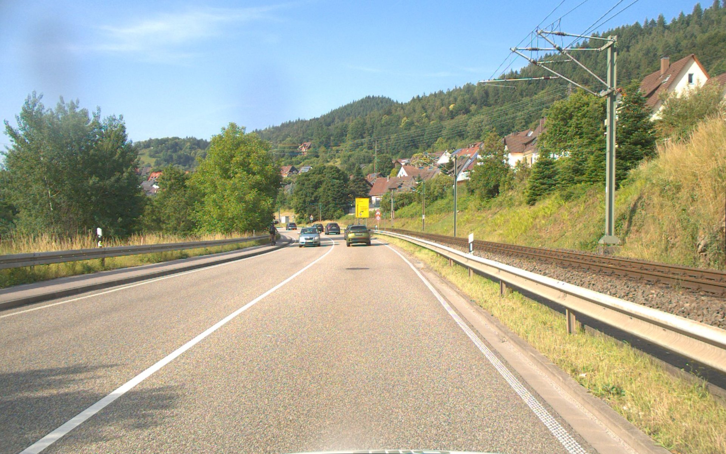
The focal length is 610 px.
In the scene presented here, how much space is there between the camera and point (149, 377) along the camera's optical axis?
590cm

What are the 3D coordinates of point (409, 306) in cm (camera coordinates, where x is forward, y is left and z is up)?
(1136, -75, -147)

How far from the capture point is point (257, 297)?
12.6 metres

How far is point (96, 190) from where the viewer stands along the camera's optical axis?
50.4m

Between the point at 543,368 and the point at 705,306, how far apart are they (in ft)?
8.20

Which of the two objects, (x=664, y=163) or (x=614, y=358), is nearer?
(x=614, y=358)

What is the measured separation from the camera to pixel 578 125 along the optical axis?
70038mm

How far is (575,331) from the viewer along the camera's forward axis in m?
7.94

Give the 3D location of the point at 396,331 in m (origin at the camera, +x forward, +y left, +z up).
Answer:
(8.57, -0.38, -1.45)

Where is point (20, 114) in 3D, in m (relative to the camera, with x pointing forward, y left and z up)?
(50.76, 28.93, 8.67)

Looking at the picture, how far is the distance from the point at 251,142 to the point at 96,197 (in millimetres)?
15635

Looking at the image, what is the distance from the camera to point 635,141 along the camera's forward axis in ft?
110

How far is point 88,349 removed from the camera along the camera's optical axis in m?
7.21

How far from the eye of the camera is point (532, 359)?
6.99m

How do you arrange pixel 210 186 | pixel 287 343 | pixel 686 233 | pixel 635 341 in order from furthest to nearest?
pixel 210 186 → pixel 686 233 → pixel 287 343 → pixel 635 341

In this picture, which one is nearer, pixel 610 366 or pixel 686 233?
pixel 610 366

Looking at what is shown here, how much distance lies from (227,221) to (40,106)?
683 inches

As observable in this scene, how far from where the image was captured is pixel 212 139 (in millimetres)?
61482

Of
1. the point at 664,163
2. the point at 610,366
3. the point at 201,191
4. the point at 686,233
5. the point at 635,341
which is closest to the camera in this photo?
the point at 610,366

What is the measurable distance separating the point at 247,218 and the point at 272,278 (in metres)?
34.6

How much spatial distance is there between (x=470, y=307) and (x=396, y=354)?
15.4 feet

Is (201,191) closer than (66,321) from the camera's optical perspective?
No

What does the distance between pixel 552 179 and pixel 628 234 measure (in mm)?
28556
